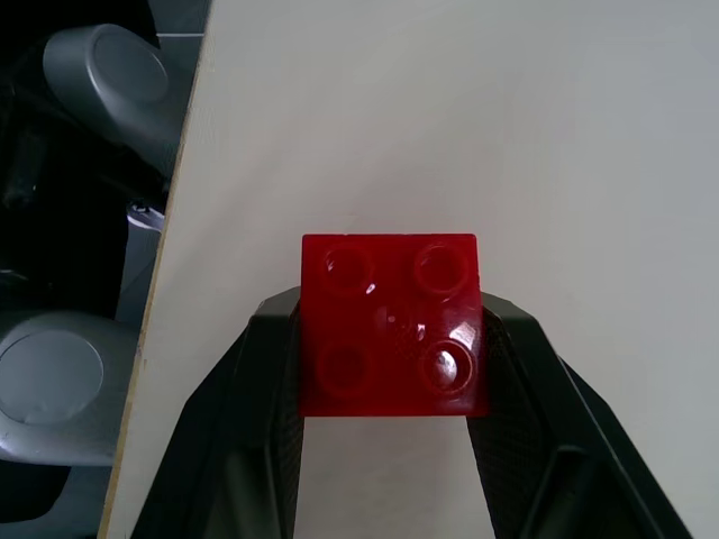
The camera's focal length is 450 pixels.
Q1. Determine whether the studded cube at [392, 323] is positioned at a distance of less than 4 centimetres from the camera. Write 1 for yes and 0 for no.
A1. 0

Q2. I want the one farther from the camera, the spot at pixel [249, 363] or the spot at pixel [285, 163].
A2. The spot at pixel [285, 163].

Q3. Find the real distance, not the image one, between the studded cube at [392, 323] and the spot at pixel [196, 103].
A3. 13.6 centimetres.

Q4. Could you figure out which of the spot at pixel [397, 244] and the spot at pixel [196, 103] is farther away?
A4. The spot at pixel [196, 103].

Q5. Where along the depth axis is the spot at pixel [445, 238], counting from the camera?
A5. 8.0 centimetres.

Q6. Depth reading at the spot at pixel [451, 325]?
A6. 7.7 centimetres.

